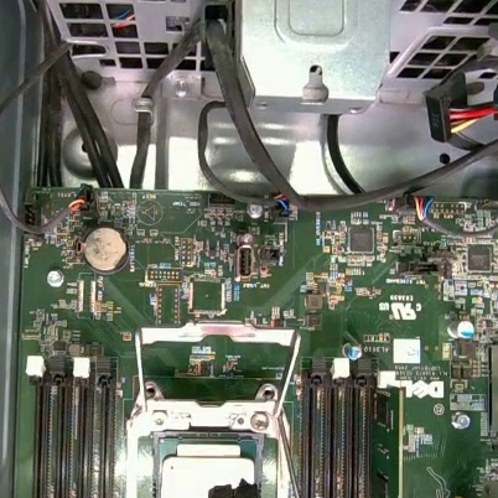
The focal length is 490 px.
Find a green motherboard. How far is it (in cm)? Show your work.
Pixel: (389, 310)
Opposite edges: (17, 386), (489, 389)
Size in the image = sqrt((489 - 17)^2 + (389 - 386)^2) = 472 px
Real size: about 22.5 cm
Depth = focal length * real size / size in the image = 490 * 22.5 / 472 = 23.4 cm
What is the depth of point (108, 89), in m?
0.256
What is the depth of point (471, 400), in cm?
23.4
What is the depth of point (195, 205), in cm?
23.6
